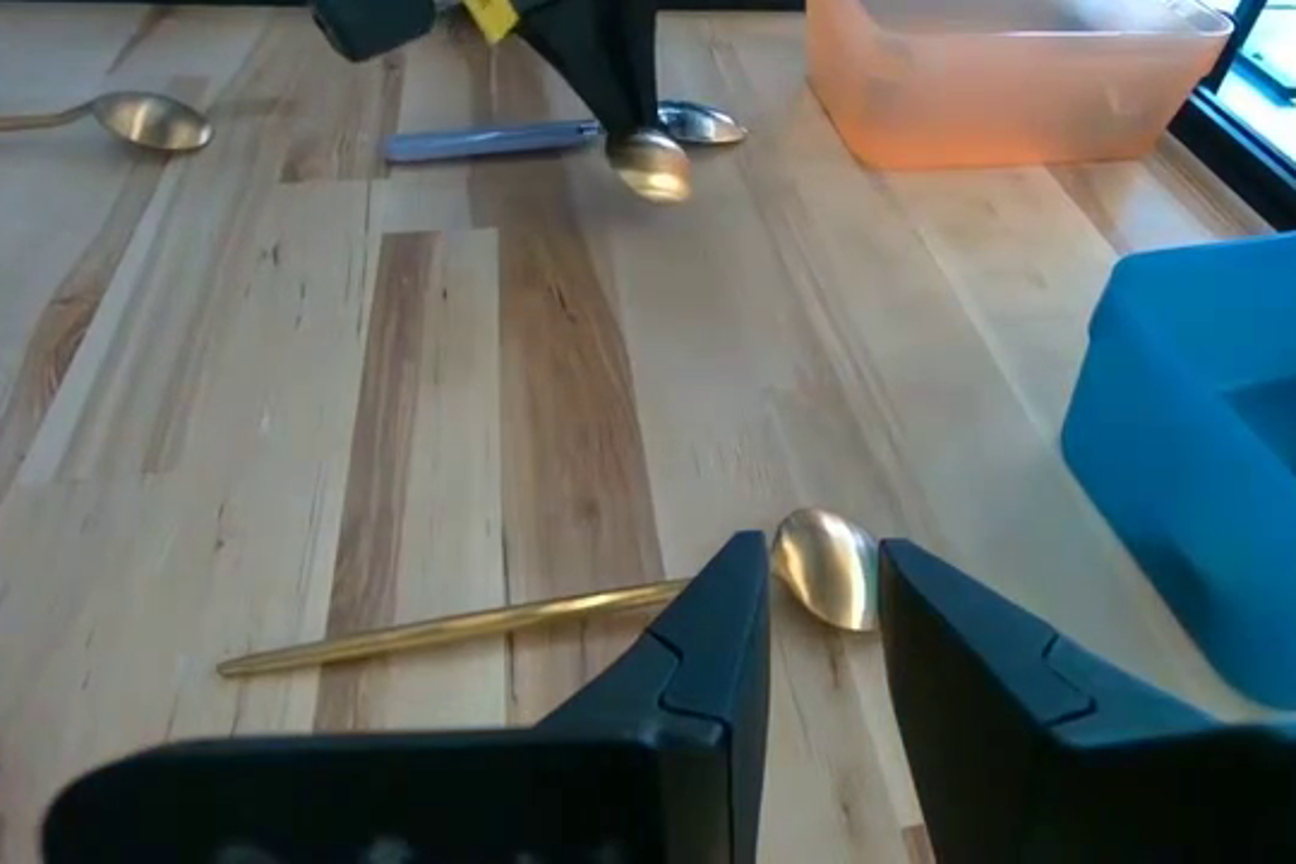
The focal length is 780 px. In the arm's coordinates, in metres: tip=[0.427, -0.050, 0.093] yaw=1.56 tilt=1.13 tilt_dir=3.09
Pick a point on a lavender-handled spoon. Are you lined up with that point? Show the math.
Lavender-handled spoon: at (505, 140)
Where the gripper would land if it went straight down: (773, 809)
Error right in the picture ≈ -0.124 m
Error up in the picture ≈ 0.276 m
Picture right, in the arm's axes = (cos(yaw), sin(yaw)) = (cos(1.56), sin(1.56)) = (0.011, 1.000)
Picture up, in the arm's axes = (-sin(yaw), cos(yaw)) = (-1.000, 0.011)
Move = error right · picture right + error up · picture up = -0.124 · (0.011, 1.000) + 0.276 · (-1.000, 0.011) = (-0.277, -0.121) m
Target = tip + move = (0.427, -0.050) + (-0.277, -0.121) = (0.150, -0.171) m
Length of the move = √((-0.277)² + (-0.121)²) = 0.302 m
Lined up (within 0.02 m)? 0.302 ≥ 0.02, so no
